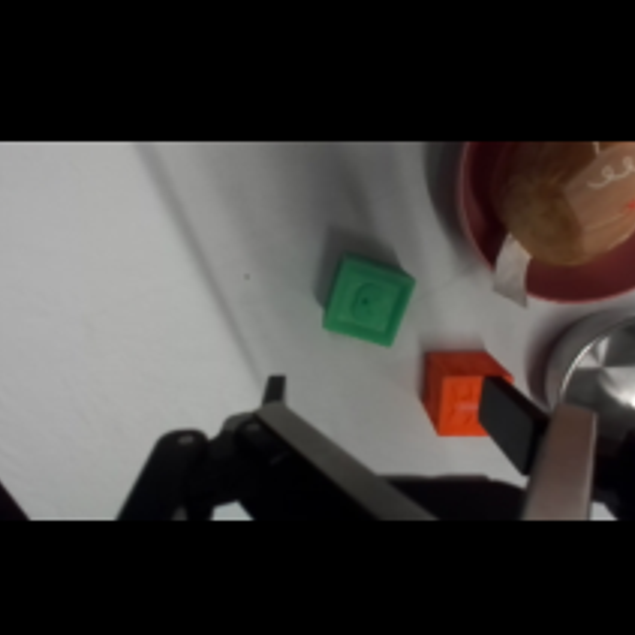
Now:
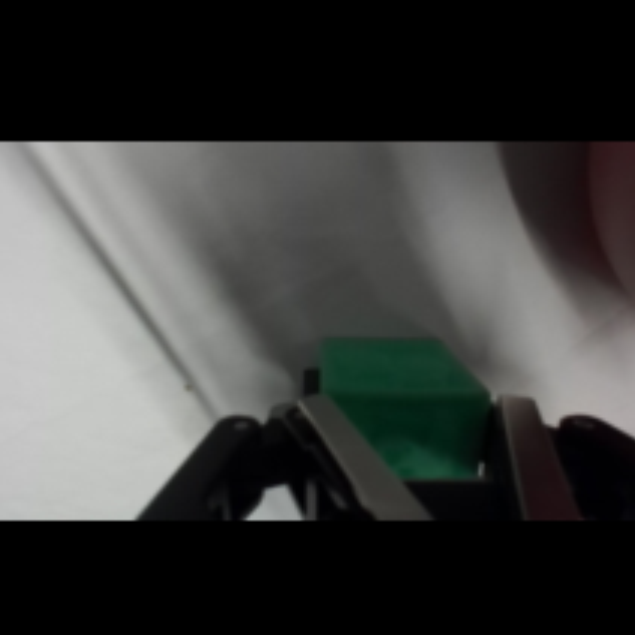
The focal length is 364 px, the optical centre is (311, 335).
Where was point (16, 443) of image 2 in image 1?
[139, 300]
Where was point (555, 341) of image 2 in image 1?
[442, 271]
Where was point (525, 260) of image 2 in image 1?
[429, 226]
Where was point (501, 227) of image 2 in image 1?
[419, 207]
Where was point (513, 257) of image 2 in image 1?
[424, 223]
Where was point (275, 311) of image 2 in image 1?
[301, 237]
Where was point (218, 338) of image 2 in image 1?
[268, 249]
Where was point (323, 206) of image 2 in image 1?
[334, 185]
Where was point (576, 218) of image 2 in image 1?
[454, 207]
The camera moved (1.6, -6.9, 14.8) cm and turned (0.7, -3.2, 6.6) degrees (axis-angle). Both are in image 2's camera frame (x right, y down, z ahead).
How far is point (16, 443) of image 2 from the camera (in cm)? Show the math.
Same point in image 1: (139, 300)
Lens distortion: small
Corrected for the turn = (139, 300) rotated by (-0.7, 3.2, -6.6) degrees = (161, 324)
Disparity in x = 161 - 16 = 145 px
Pixels from centre = 161 - 311 = -150 px
Depth = (focal length × move right - pixels from centre × move ahead) / disparity = (364 × 1.6 - (-150) × 14.8) / 145 = (582.4 - (-2220)) / 145 = 2802.4 / 145 = 19.3 cm
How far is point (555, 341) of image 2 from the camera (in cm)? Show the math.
Same point in image 1: (442, 271)
Lens distortion: small
Corrected for the turn = (442, 271) rotated by (-0.7, 3.2, -6.6) degrees = (457, 258)
Disparity in x = 457 - 555 = -98 px
Pixels from centre = 457 - 311 = 146 px
Depth = (focal length × move right - pixels from centre × move ahead) / disparity = (364 × 1.6 - 146 × 14.8) / (-98) = (582.4 - 2160.8) / (-98) = -1578.4 / (-98) = 16.1 cm
